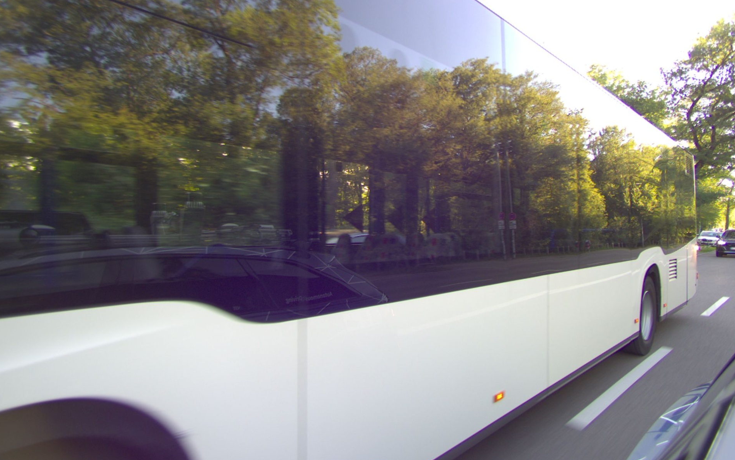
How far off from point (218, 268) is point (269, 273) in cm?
54

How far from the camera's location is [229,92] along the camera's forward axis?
3.79 feet

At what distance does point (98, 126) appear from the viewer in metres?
3.04

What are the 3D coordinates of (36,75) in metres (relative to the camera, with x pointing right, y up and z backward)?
(-2.23, 1.00, -2.56)

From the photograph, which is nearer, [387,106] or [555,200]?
[387,106]

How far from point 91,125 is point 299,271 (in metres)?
2.16

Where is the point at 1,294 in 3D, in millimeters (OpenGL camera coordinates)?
(-2077, -353, -2162)

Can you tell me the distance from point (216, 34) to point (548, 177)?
780 cm

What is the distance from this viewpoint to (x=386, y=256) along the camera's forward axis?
4090 mm

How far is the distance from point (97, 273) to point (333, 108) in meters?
1.87

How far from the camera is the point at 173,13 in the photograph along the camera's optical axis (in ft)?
3.56

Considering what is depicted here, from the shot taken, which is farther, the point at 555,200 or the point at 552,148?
the point at 555,200

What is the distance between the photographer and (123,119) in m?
3.07

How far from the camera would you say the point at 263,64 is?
4.20ft

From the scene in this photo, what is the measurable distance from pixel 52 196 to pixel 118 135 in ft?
2.52

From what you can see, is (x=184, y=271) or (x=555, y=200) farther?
(x=555, y=200)

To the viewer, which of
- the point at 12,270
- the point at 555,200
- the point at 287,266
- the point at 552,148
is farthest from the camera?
the point at 555,200

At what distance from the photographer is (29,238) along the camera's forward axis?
8.76 feet

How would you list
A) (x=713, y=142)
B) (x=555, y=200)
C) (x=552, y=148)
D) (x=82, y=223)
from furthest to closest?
(x=713, y=142) → (x=555, y=200) → (x=552, y=148) → (x=82, y=223)

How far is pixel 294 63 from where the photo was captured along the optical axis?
136 cm

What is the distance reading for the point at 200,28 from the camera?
3.78 ft

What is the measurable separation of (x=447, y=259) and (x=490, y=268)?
294 centimetres

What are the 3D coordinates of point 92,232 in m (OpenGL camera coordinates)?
(-2.00, -0.02, -2.78)
